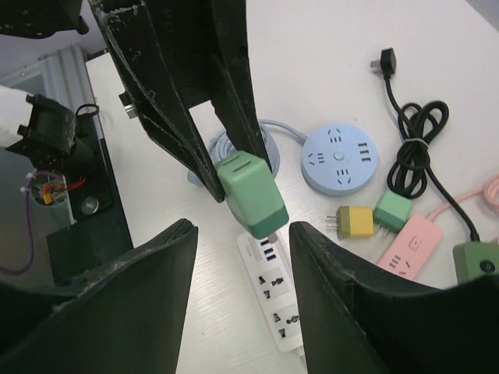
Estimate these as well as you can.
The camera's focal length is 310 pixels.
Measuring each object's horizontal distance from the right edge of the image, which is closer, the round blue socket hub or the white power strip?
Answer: the round blue socket hub
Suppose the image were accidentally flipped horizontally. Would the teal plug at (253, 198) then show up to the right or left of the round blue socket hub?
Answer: right
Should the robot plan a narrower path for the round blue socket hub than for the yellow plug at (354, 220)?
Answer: no
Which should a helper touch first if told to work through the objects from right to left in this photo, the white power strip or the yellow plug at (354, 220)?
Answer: the yellow plug
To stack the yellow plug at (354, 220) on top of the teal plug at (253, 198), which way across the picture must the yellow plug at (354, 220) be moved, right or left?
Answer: left
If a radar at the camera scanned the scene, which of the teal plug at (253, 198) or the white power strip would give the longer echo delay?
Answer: the white power strip
